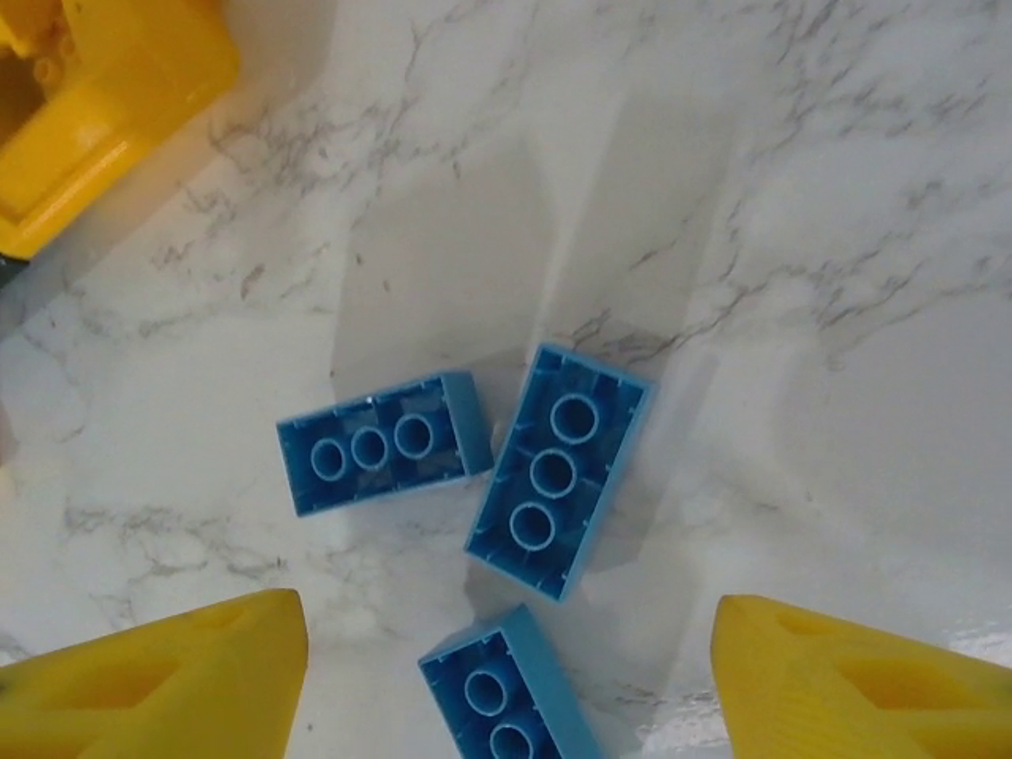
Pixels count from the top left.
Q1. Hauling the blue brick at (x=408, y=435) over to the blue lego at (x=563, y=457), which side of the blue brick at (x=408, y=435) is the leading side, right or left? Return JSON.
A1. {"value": "right"}

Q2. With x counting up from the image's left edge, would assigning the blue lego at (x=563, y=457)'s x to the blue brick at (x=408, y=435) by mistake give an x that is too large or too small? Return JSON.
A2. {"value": "too large"}

